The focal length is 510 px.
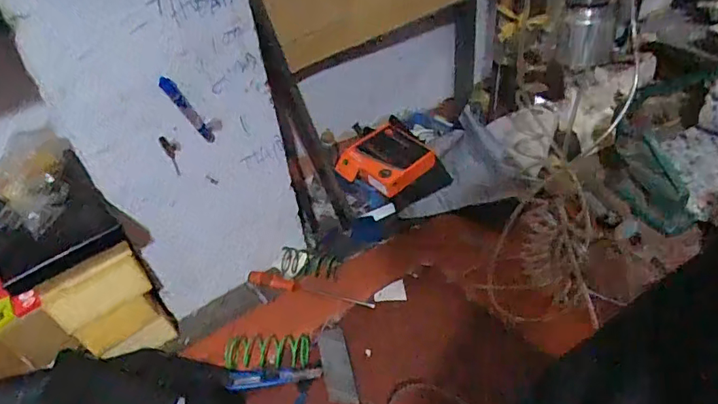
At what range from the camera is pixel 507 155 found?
3.842ft

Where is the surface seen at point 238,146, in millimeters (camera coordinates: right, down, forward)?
(-212, -98, 898)

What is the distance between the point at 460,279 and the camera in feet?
3.345

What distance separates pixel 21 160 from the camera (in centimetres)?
78.7

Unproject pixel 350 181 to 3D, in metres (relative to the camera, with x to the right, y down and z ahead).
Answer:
(-0.020, -0.047, 1.156)

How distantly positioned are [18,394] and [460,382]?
2.428 ft

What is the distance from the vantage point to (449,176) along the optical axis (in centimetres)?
117.1

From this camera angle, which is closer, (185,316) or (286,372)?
(286,372)

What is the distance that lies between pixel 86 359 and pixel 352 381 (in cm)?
45.7

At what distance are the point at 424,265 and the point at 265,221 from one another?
1.102 feet

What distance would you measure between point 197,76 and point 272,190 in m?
0.270

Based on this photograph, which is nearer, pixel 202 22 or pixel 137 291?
pixel 202 22

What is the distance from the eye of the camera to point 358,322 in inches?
37.75

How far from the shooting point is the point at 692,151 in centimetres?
118.7

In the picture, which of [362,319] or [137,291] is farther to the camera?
[362,319]

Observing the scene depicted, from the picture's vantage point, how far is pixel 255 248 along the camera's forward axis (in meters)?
1.036

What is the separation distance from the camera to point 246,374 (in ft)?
2.935

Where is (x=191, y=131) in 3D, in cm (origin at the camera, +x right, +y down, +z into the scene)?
(-27.3, -11.5, 82.9)

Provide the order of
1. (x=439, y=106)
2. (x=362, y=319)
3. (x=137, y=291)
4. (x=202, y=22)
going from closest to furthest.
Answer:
1. (x=202, y=22)
2. (x=137, y=291)
3. (x=362, y=319)
4. (x=439, y=106)

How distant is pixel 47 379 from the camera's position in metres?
0.865

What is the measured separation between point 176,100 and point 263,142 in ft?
0.564

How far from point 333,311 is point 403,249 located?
0.195 meters

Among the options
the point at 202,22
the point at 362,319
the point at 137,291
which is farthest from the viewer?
the point at 362,319
